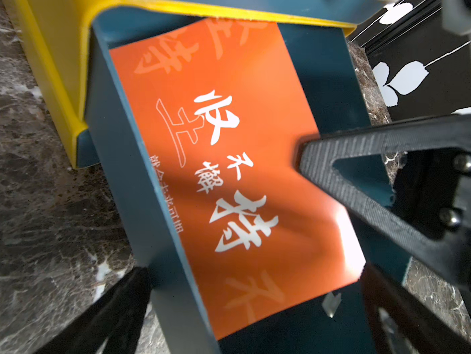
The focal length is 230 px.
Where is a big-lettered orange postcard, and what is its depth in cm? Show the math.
Position in the image: (223, 116)
Endpoints: (189, 25), (293, 305)
Size in the image = √((293 - 189)² + (305 - 25)²) = 299 px
True size ≈ 12.5 cm
Depth = focal length × true size / size in the image = 230 × 12.5 / 299 = 9.6 cm
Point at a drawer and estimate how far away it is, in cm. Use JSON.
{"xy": [162, 250], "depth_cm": 7.5}
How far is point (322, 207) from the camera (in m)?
0.102
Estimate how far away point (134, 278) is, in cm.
8.5
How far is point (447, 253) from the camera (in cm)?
8.4
